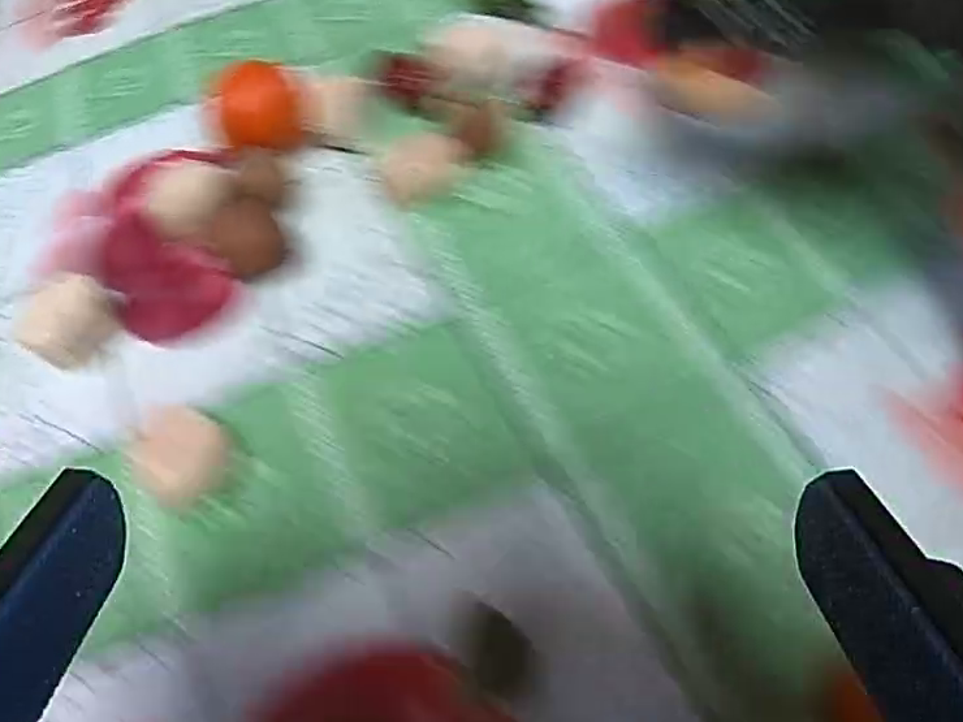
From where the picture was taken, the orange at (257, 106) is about 0.248 meters away.
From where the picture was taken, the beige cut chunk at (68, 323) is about 0.204 meters away.
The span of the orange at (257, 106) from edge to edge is 0.029 meters.
